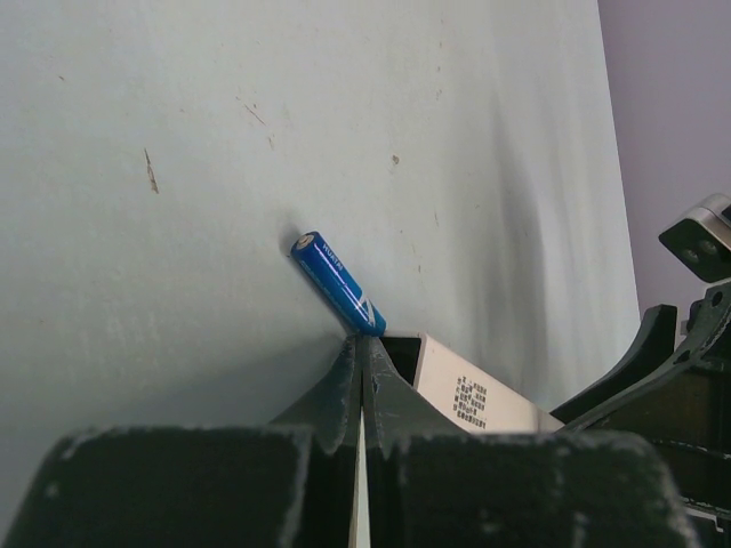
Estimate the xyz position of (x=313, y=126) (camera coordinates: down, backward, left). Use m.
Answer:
(-0.052, -0.154, 0.019)

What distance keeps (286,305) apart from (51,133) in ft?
0.237

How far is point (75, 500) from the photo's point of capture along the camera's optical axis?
30 millimetres

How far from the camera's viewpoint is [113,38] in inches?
4.12

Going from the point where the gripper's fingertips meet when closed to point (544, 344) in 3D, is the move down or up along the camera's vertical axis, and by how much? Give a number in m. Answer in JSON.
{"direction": "down", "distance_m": 0.029}

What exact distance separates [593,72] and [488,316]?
16.54 inches

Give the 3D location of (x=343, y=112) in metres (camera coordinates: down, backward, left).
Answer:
(-0.062, -0.167, 0.010)

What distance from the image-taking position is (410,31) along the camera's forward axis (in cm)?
21.0

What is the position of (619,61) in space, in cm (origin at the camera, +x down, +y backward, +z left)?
(-30.5, -62.2, -35.2)

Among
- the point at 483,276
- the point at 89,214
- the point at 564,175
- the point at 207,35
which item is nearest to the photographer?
the point at 89,214

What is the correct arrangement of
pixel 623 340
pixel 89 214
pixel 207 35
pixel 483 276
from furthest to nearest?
pixel 623 340, pixel 483 276, pixel 207 35, pixel 89 214

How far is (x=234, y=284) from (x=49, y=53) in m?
0.066

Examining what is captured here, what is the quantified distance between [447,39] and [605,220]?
34.1 cm

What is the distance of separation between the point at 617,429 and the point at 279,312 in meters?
0.169

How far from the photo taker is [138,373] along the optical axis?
10.2 cm

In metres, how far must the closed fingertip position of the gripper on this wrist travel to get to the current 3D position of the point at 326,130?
0.072

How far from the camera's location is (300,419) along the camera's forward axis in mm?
81

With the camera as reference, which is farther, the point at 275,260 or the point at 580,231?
the point at 580,231

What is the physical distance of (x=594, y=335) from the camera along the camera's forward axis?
417mm

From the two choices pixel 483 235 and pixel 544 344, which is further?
pixel 544 344

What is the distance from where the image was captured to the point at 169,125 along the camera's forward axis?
113 millimetres

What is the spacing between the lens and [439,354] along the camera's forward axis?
0.158 metres

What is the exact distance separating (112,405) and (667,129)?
714 mm

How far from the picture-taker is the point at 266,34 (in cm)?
14.1

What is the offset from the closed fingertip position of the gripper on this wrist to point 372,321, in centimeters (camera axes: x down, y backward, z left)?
(-0.2, -0.6, -0.3)

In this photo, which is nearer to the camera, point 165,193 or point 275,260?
point 165,193

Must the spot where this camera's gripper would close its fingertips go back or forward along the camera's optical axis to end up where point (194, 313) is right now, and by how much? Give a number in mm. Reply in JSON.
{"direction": "back", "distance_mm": 35}
